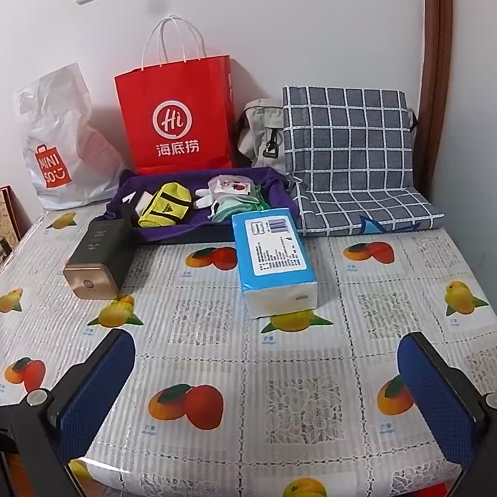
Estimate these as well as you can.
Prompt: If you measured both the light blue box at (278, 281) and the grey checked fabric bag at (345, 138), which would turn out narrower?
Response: The light blue box.

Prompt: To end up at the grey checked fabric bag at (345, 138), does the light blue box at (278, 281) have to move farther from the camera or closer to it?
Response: Farther.

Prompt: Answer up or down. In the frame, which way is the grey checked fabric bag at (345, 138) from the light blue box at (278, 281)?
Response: Up.

